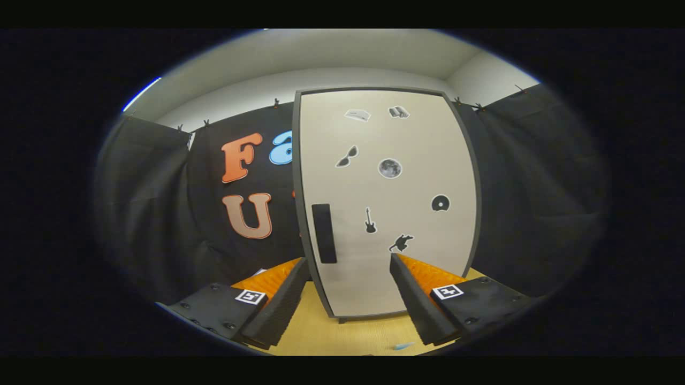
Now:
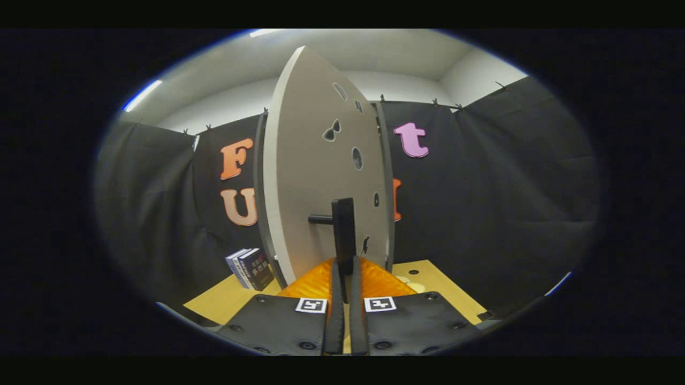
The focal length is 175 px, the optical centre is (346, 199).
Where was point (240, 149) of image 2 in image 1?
[246, 146]
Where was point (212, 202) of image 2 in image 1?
[212, 211]
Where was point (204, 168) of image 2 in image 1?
[201, 170]
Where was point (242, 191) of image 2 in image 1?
[250, 197]
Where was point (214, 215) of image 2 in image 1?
[215, 227]
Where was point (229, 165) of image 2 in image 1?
[233, 165]
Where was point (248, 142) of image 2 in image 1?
[256, 137]
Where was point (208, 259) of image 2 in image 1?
[213, 276]
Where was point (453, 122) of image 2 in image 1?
[478, 122]
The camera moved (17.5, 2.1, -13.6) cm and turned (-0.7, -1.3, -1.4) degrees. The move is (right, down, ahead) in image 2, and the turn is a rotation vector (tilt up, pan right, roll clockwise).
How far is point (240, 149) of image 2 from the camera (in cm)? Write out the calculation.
Match in image 1: (246, 146)
Lens distortion: too large to triangulate
Depth ≈ 96.7 cm
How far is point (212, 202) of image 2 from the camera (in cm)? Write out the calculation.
Match in image 1: (212, 211)
Lens distortion: too large to triangulate
Depth ≈ 95.4 cm
